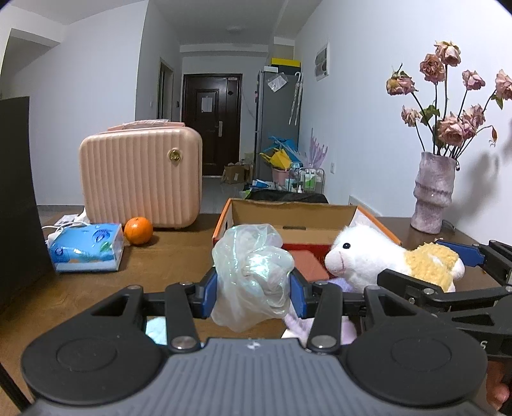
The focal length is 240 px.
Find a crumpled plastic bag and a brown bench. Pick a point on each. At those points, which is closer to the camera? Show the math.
Crumpled plastic bag: pixel (252, 281), depth: about 11.9 cm
Brown bench: pixel (166, 256), depth: about 43.4 cm
Depths: 11.9 < 43.4
Closer: crumpled plastic bag
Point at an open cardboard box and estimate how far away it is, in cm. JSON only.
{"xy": [288, 214], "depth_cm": 57.9}
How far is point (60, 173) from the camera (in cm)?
234.0
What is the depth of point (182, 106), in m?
4.245
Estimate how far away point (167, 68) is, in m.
3.117
